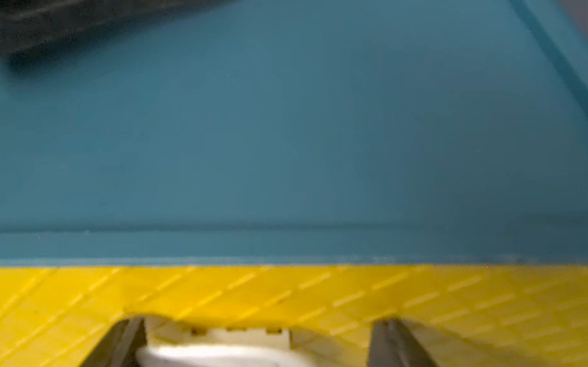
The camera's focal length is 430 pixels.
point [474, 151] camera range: 9.2 cm
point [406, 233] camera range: 7.9 cm
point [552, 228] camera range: 8.0 cm
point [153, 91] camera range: 10.4 cm
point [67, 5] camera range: 9.5 cm
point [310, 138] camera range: 9.5 cm
